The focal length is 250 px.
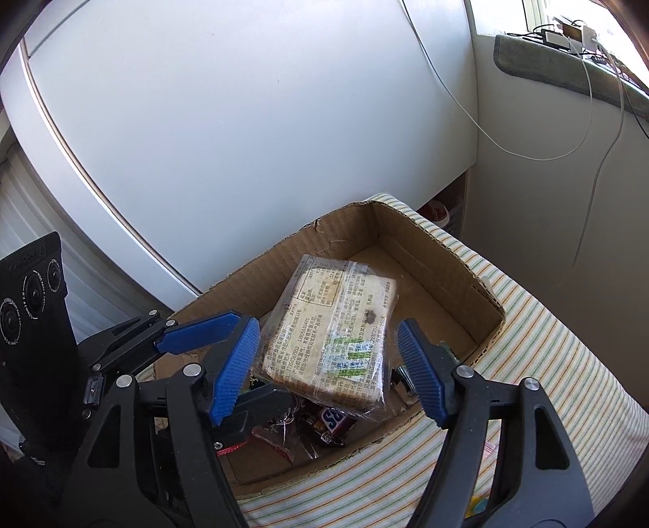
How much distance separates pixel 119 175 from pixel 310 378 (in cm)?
24.0

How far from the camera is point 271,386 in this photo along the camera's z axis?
8.9 centimetres

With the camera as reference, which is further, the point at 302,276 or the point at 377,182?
the point at 377,182

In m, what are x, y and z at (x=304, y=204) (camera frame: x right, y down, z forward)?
(-0.027, -0.066, 0.313)

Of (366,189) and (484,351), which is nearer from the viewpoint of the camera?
(484,351)

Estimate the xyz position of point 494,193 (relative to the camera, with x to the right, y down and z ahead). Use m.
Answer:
(0.409, -0.151, 0.491)

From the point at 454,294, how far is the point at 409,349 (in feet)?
0.361

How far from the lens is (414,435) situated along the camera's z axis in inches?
5.57

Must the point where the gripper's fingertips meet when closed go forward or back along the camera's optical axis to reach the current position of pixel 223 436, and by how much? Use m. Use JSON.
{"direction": "back", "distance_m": 0.062}

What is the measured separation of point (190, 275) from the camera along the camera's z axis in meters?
0.272

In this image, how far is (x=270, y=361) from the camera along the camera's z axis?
0.481 ft

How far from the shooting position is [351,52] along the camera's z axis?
22.0 cm

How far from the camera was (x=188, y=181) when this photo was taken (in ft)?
0.706

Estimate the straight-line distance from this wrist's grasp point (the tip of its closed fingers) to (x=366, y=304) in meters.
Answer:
0.046

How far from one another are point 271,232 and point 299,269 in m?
0.135

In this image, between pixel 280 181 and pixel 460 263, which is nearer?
pixel 460 263

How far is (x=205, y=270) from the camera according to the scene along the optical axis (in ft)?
0.924

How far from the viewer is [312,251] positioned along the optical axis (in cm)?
23.9

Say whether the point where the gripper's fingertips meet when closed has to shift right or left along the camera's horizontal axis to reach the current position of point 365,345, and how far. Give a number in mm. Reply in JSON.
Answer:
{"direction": "right", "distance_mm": 24}

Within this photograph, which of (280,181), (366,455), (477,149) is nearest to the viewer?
(366,455)

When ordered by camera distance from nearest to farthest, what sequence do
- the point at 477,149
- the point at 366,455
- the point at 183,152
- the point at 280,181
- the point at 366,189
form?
the point at 366,455 < the point at 183,152 < the point at 280,181 < the point at 366,189 < the point at 477,149

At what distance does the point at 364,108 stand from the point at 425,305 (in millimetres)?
245

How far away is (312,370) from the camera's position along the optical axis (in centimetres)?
14.1

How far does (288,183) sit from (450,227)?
535mm

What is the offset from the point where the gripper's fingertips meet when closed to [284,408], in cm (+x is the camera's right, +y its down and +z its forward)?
(-1.9, 2.8, -3.9)

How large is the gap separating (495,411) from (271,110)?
11.15 inches

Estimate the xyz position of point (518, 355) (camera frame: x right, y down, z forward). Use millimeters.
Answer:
(158, 81, 147)
